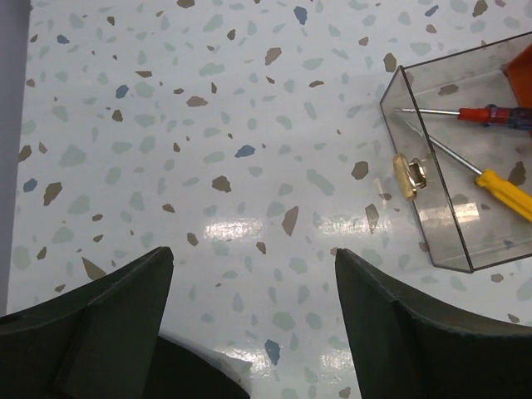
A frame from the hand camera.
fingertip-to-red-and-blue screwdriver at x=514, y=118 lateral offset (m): 0.22 right
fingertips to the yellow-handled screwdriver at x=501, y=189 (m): 0.24
